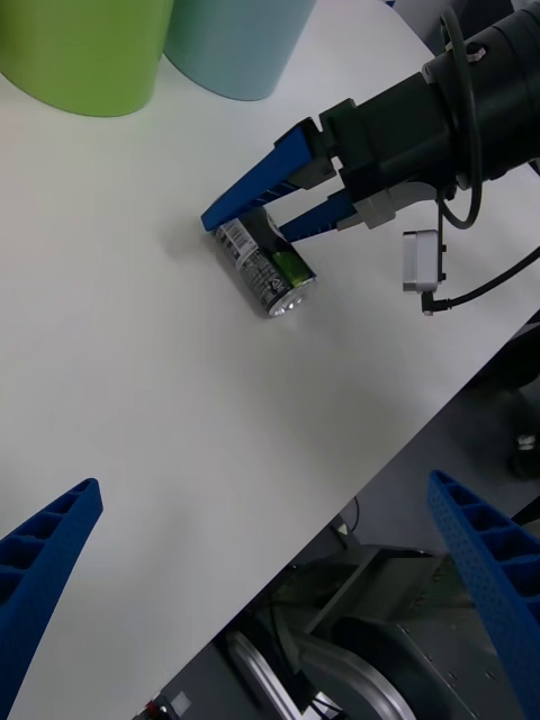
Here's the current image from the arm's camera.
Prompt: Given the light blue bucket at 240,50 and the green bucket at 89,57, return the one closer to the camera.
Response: the green bucket

